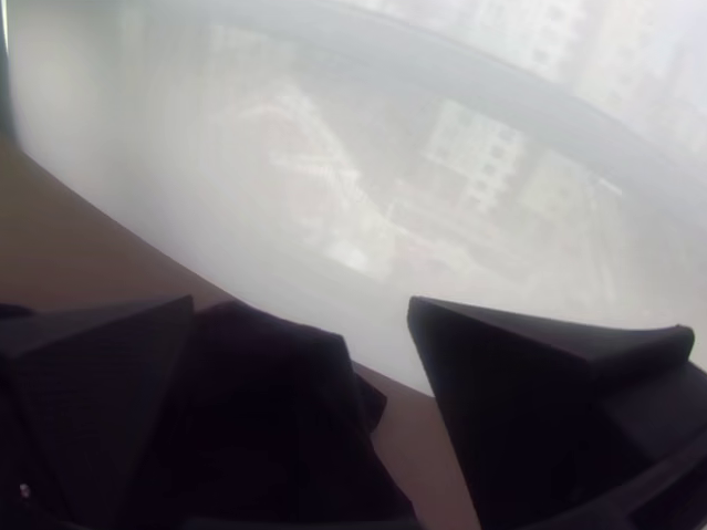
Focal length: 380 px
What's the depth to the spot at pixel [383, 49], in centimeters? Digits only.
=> 35.5
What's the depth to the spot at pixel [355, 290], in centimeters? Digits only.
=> 58.2
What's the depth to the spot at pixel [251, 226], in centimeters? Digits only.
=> 58.6
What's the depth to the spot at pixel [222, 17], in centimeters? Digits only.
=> 37.6
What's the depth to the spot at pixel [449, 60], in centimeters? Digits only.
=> 34.3
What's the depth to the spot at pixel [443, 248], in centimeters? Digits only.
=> 48.1
